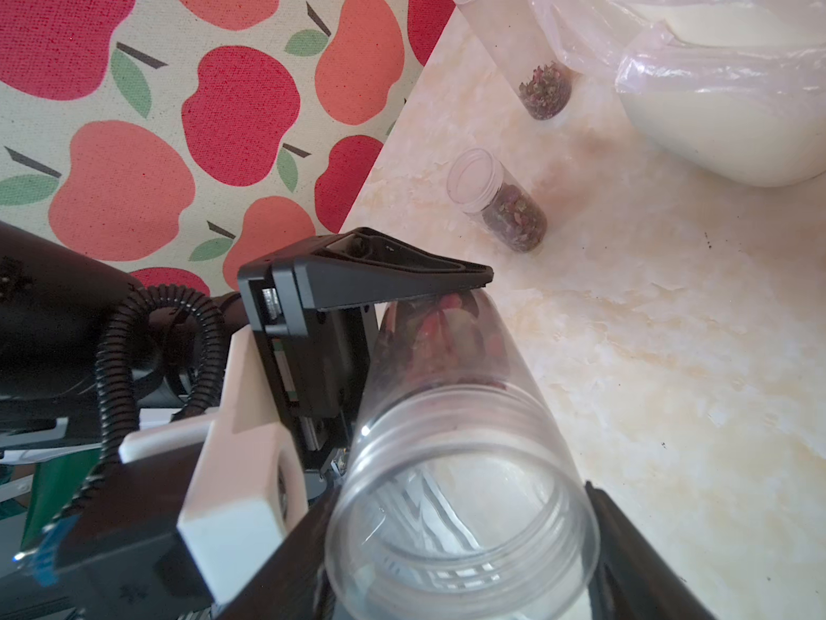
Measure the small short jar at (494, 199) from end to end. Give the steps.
Real size ≈ 12.5 cm
Opposite edges: (455, 160), (538, 243)
Size in pixels = √((538 − 455)² + (243 − 160)²) = 117 px
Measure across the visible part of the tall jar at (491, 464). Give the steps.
Real size ≈ 5.3 cm
Opposite edges: (349, 464), (573, 464)
Size in pixels = 573 − 349 = 224 px
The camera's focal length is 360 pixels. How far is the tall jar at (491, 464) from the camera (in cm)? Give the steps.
Depth = focal length × real size ÷ size in pixels = 360 × 5.3 ÷ 224 = 8.5 cm
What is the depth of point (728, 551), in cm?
25.8
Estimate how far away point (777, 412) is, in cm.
25.8
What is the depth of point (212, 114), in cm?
50.8
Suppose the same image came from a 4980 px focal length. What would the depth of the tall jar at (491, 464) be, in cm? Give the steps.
Depth = focal length × real size ÷ size in pixels = 4980 × 5.3 ÷ 224 = 117.8 cm
